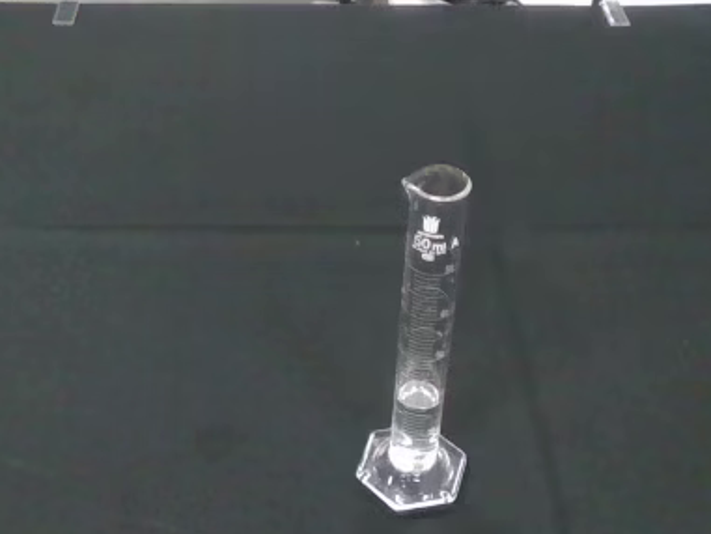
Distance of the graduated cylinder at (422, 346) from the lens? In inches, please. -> The camera is 22.0 in from the graduated cylinder at (422, 346).
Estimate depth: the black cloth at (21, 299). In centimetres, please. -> The camera is 73.3 cm from the black cloth at (21, 299).
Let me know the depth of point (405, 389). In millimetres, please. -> Estimated at 582 mm.
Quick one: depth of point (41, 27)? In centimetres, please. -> About 100.8 cm.
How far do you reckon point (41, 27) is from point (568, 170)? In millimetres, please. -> ~479 mm
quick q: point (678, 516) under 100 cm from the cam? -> yes
